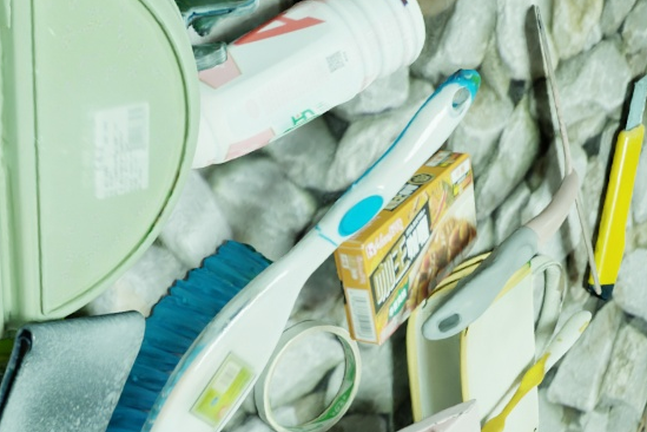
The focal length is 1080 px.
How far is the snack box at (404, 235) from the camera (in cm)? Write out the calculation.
Edge pixels: (345, 307), (474, 179)
Physical size ≈ 12.5 cm
Apparent size = √((474 − 345)² + (307 − 179)²) = 182 px
Depth = focal length × physical size ÷ apparent size = 1080 × 12.5 ÷ 182 = 74.2 cm
